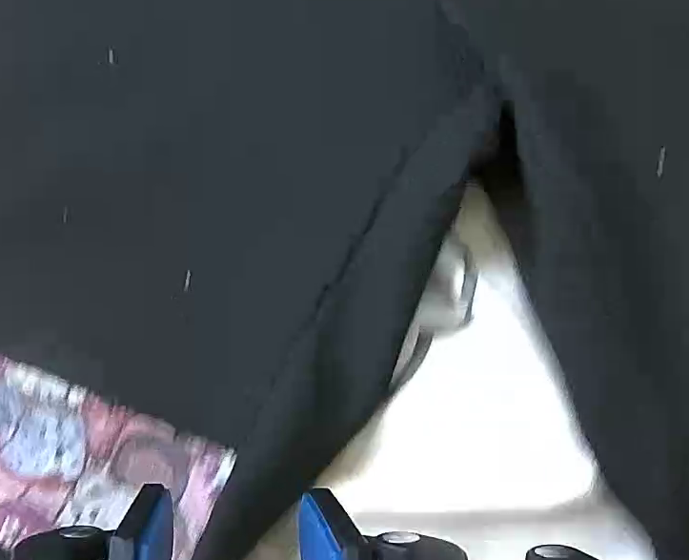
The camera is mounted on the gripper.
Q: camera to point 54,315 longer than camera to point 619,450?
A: yes
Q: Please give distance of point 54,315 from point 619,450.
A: Estimated: 18.7 cm.
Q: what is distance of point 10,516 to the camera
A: The camera is 21.4 cm from point 10,516.
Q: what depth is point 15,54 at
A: Depth: 26.8 cm.
